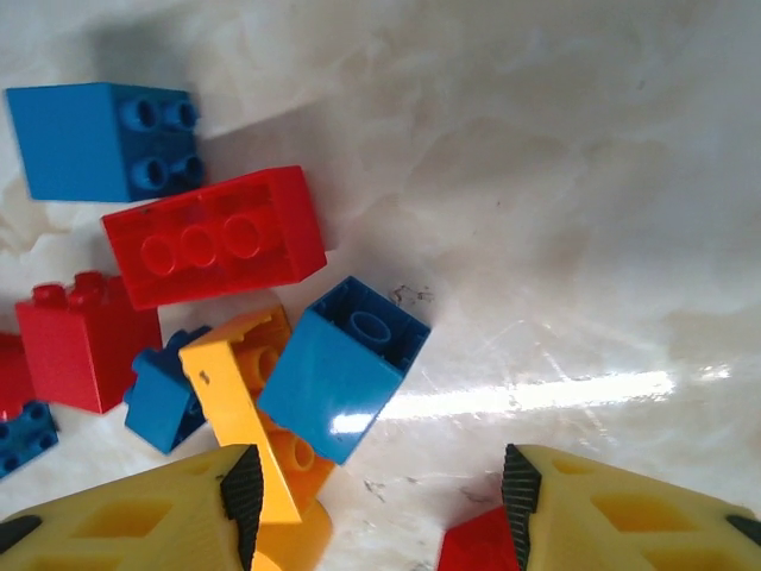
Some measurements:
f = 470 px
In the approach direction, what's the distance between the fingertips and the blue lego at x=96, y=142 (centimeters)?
~6.4 cm.
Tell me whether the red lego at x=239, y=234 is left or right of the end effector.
Left.
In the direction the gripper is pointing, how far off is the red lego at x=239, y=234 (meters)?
~0.059 m.
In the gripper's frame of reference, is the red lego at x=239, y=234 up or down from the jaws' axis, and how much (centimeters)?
Up 2.9 cm.
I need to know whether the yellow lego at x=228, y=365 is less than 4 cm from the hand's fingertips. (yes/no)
No.
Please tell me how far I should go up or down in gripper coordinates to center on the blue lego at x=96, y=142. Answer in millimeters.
Up 54 mm.
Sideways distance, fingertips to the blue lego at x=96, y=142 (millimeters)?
Left 78 mm.
